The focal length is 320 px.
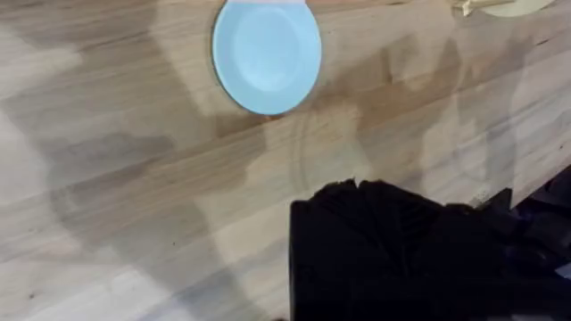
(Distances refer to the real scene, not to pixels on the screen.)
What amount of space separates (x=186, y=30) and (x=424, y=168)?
0.391m

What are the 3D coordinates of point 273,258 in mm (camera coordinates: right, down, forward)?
(-11, 110, 377)

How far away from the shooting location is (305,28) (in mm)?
315

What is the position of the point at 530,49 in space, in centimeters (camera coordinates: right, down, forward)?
(43.8, -20.3, 57.5)

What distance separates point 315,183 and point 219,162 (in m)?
0.125

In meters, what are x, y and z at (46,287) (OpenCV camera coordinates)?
(-0.187, 0.098, 0.257)

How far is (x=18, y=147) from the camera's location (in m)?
0.226

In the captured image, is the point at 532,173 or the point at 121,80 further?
the point at 532,173

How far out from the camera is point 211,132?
298mm

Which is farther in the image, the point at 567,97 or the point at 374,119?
the point at 567,97

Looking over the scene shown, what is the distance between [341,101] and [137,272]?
0.273 metres

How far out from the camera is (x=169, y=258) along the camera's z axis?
308 mm

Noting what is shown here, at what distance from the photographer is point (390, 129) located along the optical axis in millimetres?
430

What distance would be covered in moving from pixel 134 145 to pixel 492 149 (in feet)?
1.989

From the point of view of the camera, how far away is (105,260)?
0.905 feet

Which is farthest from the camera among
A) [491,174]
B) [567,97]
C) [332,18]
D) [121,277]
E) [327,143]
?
[567,97]

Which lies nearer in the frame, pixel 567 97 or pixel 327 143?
pixel 327 143

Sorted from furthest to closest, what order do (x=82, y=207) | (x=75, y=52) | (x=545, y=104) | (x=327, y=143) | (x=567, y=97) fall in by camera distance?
(x=567, y=97)
(x=545, y=104)
(x=327, y=143)
(x=82, y=207)
(x=75, y=52)

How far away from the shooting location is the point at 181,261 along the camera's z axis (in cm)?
31.5

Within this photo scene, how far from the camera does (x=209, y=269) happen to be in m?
0.335

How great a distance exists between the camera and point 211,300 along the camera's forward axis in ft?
1.134

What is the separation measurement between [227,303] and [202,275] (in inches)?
2.06

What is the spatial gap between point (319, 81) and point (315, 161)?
90mm
